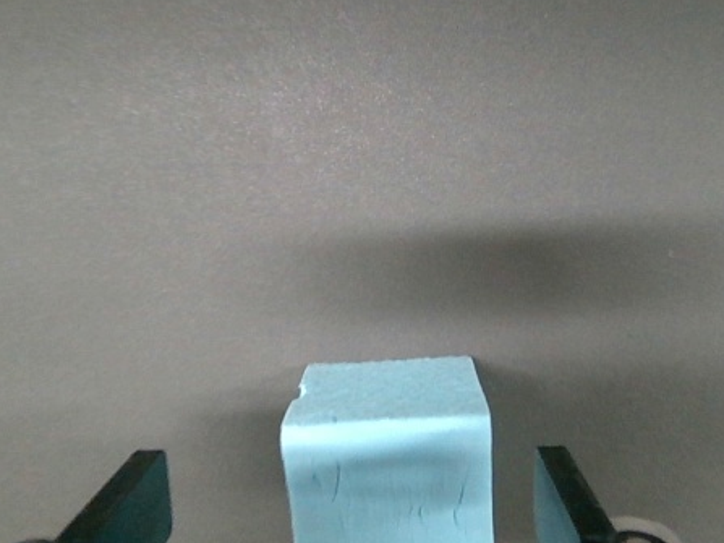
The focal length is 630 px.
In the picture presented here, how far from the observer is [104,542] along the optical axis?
0.402ft

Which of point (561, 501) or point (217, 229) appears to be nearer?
point (561, 501)

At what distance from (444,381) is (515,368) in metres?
0.037

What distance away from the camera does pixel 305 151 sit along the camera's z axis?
0.688 ft

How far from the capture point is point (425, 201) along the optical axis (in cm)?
20.9

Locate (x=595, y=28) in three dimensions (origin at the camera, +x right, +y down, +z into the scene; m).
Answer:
(0.076, -0.079, 0.197)

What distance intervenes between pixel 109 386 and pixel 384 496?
11.5 cm

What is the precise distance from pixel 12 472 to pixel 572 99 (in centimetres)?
23.6

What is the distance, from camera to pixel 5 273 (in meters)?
0.223

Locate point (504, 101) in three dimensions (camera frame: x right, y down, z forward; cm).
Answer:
(4.7, -5.6, 20.3)

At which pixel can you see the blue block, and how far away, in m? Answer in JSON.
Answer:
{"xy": [389, 506], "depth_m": 0.164}

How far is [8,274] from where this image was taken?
0.732 ft

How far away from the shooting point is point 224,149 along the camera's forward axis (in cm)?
21.1

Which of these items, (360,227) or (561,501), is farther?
(360,227)

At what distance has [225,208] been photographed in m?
0.214

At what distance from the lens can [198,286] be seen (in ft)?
0.718

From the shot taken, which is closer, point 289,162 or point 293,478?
point 293,478

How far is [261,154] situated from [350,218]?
0.036 m
